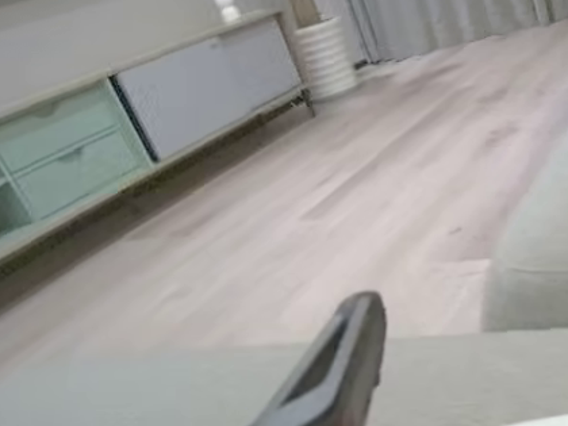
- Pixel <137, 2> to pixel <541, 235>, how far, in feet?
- 9.1 ft
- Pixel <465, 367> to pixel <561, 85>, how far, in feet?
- 6.9 ft
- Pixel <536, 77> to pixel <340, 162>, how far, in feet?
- 2.8 ft
